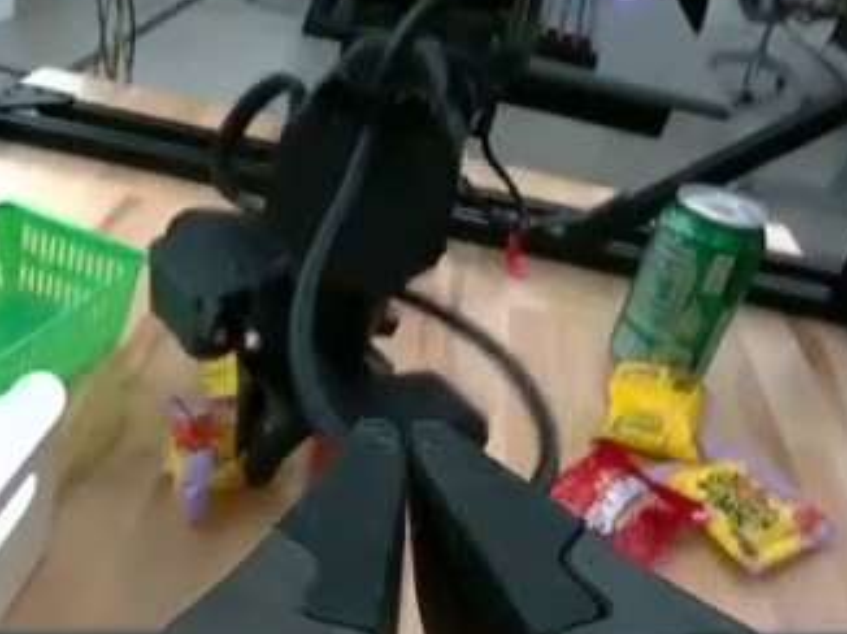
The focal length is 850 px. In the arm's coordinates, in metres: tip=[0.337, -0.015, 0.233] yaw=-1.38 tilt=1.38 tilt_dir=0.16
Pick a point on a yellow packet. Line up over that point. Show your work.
Yellow packet: pixel (653, 404)
Going straight down, the gripper lands: below the picture
Offset right in the picture ≈ 0.219 m
Offset up in the picture ≈ 0.319 m
Picture right, in the arm's axes = (cos(yaw), sin(yaw)) = (cos(-1.38), sin(-1.38)) = (0.190, -0.982)
Picture up, in the arm's axes = (-sin(yaw), cos(yaw)) = (0.982, 0.190)
Move = offset right × picture right + offset up × picture up = 0.219 × (0.190, -0.982) + 0.319 × (0.982, 0.190) = (0.355, -0.154) m
Goal = tip + move = (0.337, -0.015) + (0.355, -0.154) = (0.692, -0.169) m
Length of the move = √(0.355² + (-0.154)²) = 0.387 m
Lined up already (within 0.02 m)? 0.387 ≥ 0.02, so no
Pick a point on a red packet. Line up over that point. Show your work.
Red packet: pixel (624, 505)
Going straight down, the gripper lands: below the picture
Offset right in the picture ≈ 0.178 m
Offset up in the picture ≈ 0.236 m
Picture right, in the arm's axes = (cos(yaw), sin(yaw)) = (cos(-1.38), sin(-1.38)) = (0.190, -0.982)
Picture up, in the arm's axes = (-sin(yaw), cos(yaw)) = (0.982, 0.190)
Move = offset right × picture right + offset up × picture up = 0.178 × (0.190, -0.982) + 0.236 × (0.982, 0.190) = (0.266, -0.130) m
Goal = tip + move = (0.337, -0.015) + (0.266, -0.130) = (0.603, -0.145) m
Length of the move = √(0.266² + (-0.130)²) = 0.296 m
Lined up already (within 0.02 m)? 0.296 ≥ 0.02, so no
